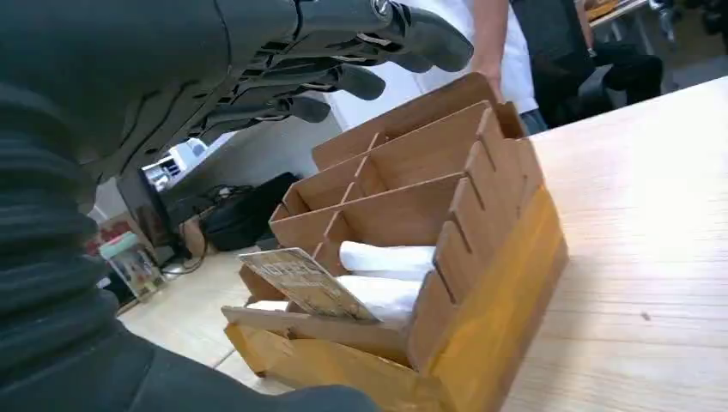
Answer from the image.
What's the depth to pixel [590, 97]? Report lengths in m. 0.912 m
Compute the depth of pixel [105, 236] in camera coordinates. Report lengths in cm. 118.4 cm
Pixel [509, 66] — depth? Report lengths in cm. 70.3 cm
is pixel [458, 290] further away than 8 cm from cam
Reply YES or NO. YES
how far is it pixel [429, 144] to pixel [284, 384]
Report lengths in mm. 206 mm
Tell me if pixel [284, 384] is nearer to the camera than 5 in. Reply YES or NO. NO
